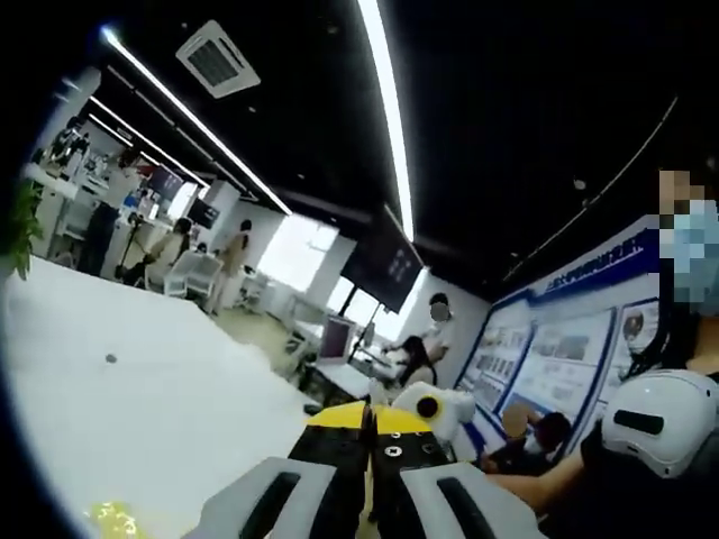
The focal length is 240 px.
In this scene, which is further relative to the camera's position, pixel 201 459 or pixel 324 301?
pixel 324 301

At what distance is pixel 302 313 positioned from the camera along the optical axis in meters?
4.630

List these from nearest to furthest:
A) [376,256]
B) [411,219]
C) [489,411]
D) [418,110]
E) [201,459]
1. [201,459]
2. [376,256]
3. [418,110]
4. [489,411]
5. [411,219]

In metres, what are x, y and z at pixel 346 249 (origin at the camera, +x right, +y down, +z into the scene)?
(-0.563, -0.986, 5.293)

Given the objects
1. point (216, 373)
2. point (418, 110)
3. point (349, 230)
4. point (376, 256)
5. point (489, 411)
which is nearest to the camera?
point (216, 373)

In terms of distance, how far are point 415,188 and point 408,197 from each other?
0.351 m

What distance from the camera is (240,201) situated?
556.7cm

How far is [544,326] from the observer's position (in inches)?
79.78

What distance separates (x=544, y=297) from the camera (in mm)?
2310

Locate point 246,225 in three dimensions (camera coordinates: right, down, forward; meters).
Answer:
(-1.923, -1.055, 3.201)

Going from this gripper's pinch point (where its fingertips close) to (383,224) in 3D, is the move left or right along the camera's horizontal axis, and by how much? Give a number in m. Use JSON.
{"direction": "right", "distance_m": 0.053}

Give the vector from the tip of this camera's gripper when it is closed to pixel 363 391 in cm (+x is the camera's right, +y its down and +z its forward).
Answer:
(-3.4, 38.9, 88.6)

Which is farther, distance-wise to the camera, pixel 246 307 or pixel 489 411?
pixel 246 307

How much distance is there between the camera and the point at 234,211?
18.066 feet

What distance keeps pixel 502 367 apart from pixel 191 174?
7.913m

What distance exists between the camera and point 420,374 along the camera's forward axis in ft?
6.028

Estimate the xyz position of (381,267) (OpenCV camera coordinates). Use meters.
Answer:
(0.044, -0.117, 1.074)

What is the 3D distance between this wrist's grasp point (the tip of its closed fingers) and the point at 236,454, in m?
0.503

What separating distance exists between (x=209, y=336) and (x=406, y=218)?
2712 mm

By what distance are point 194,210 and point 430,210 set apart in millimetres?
3450

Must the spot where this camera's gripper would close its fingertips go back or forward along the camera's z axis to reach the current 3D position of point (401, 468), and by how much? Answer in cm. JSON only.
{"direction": "back", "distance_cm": 6.8}

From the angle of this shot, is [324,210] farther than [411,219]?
Yes

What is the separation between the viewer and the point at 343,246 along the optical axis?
5318 mm

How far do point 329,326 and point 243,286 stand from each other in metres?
4.084

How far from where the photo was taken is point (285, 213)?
5486 millimetres

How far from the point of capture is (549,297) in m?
2.168

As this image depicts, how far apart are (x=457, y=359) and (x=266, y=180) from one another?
17.621 ft
